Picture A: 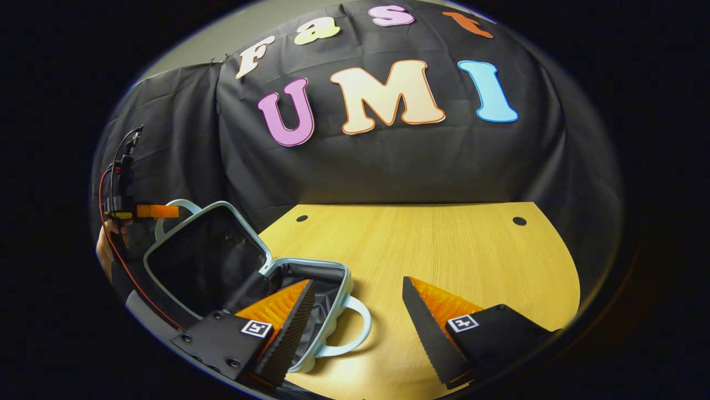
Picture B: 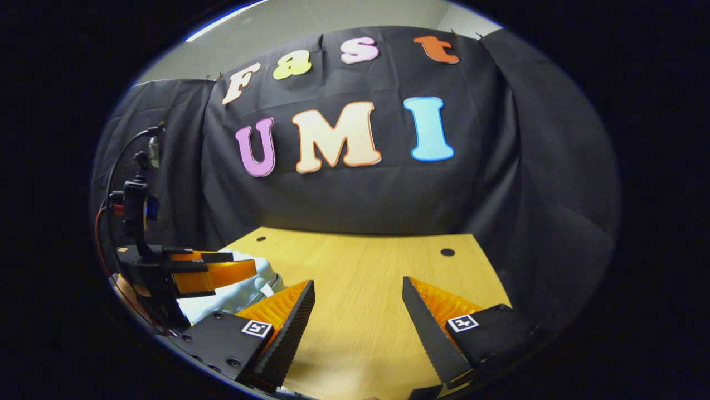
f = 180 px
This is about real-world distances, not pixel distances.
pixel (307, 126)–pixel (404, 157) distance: 17.3 in
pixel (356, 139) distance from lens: 27.1 in
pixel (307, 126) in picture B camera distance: 27.7 in
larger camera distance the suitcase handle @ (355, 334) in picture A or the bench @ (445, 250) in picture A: the bench
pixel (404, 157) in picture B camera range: 26.4 in
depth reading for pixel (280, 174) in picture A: 29.9 in
